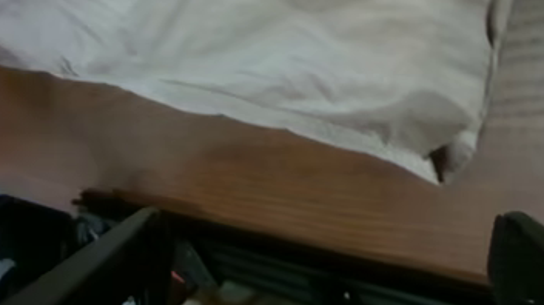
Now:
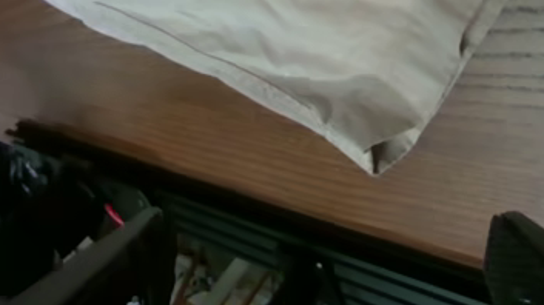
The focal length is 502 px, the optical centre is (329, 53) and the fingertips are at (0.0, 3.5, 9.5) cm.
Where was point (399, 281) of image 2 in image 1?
[419, 303]
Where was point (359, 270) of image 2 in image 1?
[385, 297]
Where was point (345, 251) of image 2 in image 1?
[370, 280]
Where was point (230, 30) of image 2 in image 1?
[288, 79]
